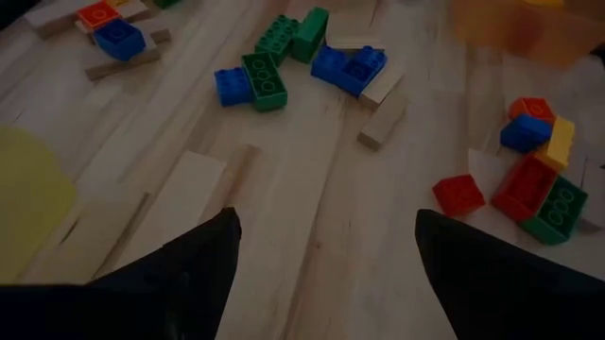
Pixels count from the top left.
Input: Camera's view: is rightward or leftward the way to push the small red brick at (x=458, y=195) so it ends up touching the small blue block at (x=118, y=37)? Format: JSON
Output: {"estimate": "leftward"}
Input: Would sliding the small blue block at (x=118, y=37) leftward in the image start closing the horizontal gap to the yellow studded brick at (x=553, y=152)? Format: JSON
Output: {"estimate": "no"}
Input: Claim one: the yellow studded brick at (x=553, y=152) sits left of the small red brick at (x=458, y=195). Claim two: the yellow studded brick at (x=553, y=152) sits right of the small red brick at (x=458, y=195). Which claim is false, the second claim or the first claim? Format: JSON
Output: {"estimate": "the first claim"}
Input: Trimming the picture strip by strip from its bottom, does the small blue brick at (x=526, y=133) survive longer than the small red brick at (x=458, y=195)? Format: JSON
Output: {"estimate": "yes"}
Input: Compared with the small blue brick at (x=526, y=133), does the small blue block at (x=118, y=37) have more room between it and the photo's top edge? Format: JSON
Output: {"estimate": "no"}
